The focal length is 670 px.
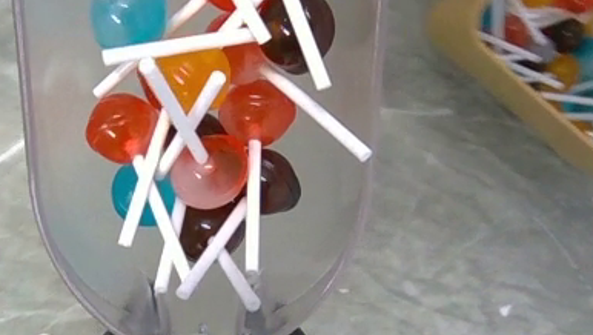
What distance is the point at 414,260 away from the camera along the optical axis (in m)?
0.308

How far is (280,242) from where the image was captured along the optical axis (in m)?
0.126

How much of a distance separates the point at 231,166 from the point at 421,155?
0.621 feet

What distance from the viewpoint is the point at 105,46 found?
11.4cm

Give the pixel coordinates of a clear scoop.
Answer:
(194, 92)

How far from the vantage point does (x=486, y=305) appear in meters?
0.318

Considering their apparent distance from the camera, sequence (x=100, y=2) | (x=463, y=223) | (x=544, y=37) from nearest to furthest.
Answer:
(x=100, y=2) < (x=544, y=37) < (x=463, y=223)

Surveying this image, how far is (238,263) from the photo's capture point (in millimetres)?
121

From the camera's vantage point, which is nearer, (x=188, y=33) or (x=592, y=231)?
(x=188, y=33)

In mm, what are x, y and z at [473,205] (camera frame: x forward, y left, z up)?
(307, -78, -18)

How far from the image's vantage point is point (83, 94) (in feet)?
0.387

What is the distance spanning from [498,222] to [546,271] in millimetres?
36

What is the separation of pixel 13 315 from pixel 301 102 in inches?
8.69

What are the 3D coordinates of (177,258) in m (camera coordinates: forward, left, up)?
(0.119, 0.022, -0.017)

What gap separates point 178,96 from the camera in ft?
0.379

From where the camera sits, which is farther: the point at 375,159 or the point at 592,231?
the point at 592,231

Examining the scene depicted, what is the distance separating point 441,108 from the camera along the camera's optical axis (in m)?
0.295

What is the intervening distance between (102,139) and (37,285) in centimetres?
19.2
